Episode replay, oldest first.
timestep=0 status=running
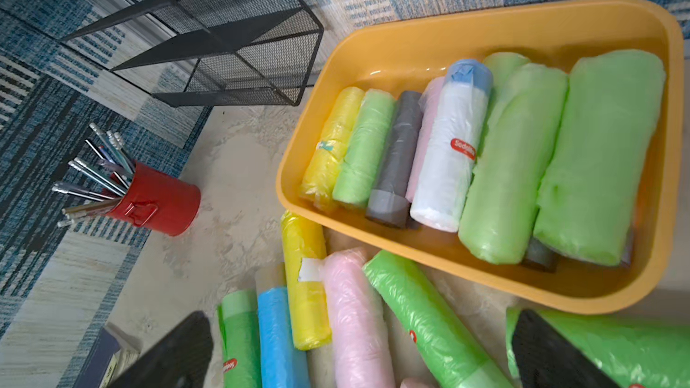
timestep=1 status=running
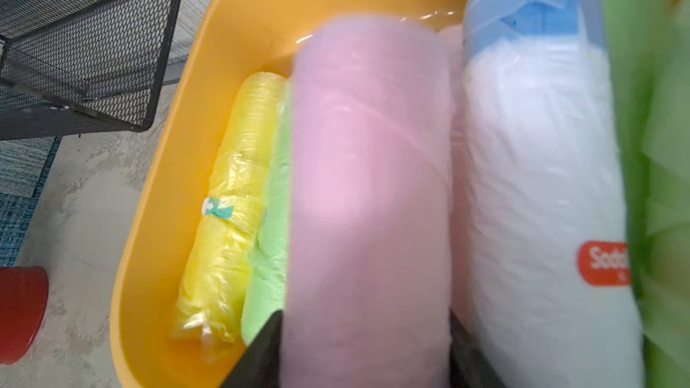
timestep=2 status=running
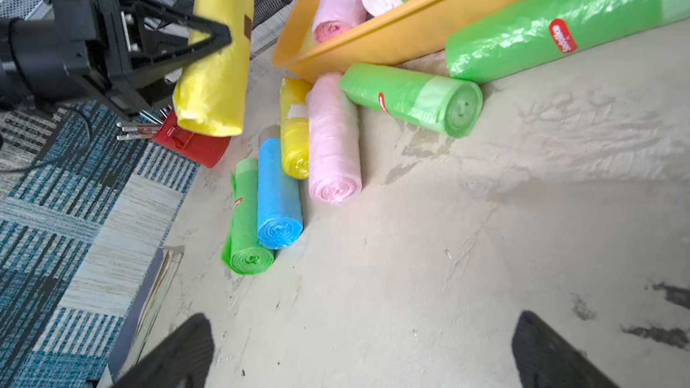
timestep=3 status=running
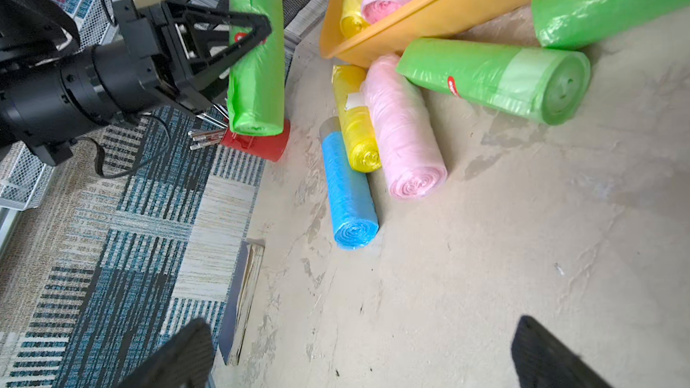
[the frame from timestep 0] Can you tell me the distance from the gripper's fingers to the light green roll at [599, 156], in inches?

7.8 in

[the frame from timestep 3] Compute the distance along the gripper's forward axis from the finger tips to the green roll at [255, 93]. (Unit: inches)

7.7 in

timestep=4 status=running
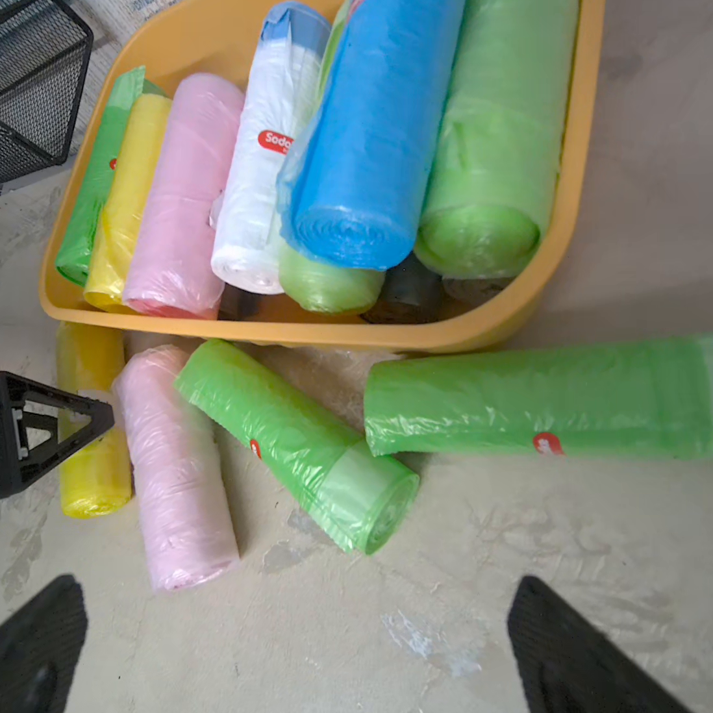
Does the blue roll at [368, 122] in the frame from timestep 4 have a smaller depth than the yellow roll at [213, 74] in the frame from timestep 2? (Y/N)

Y

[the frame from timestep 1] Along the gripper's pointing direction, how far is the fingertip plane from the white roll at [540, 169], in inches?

0.4 in

